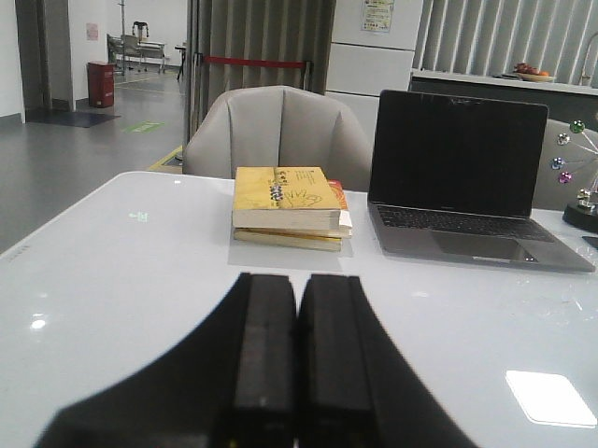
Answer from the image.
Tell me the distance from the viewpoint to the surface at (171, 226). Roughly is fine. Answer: 69 centimetres
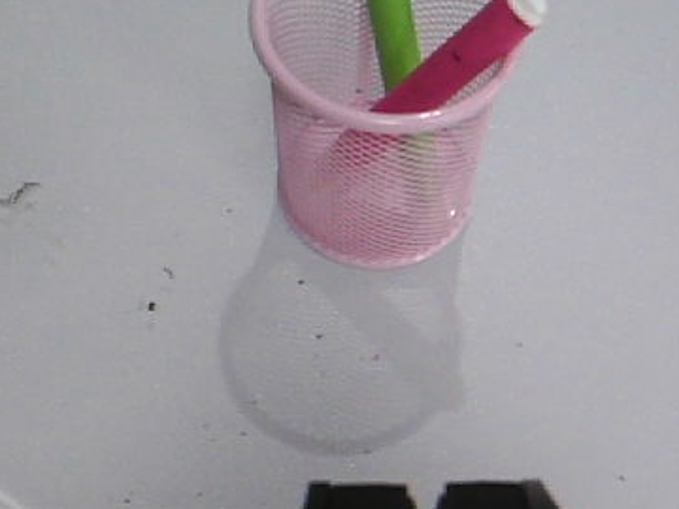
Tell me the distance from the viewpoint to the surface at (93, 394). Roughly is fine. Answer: 35 centimetres
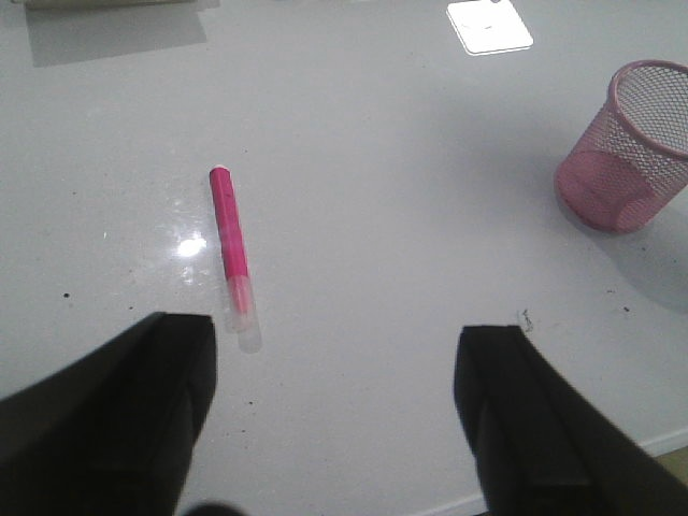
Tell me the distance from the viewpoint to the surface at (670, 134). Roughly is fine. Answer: 40 centimetres
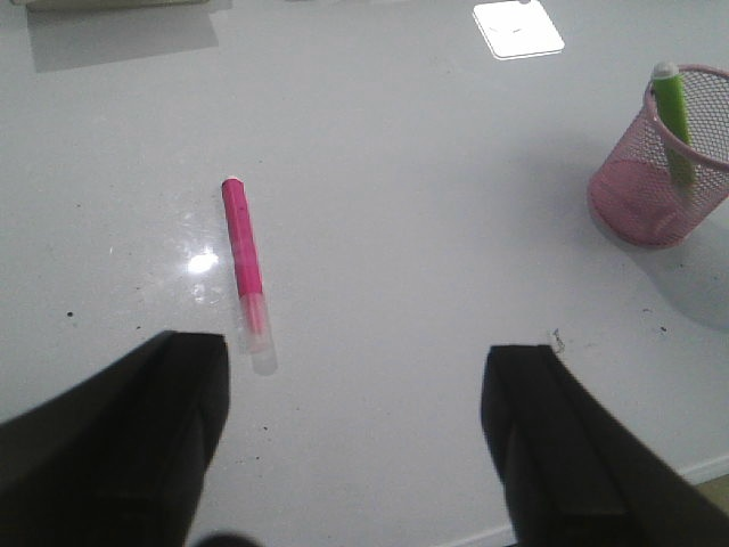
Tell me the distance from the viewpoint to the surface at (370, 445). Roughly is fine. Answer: 33 centimetres
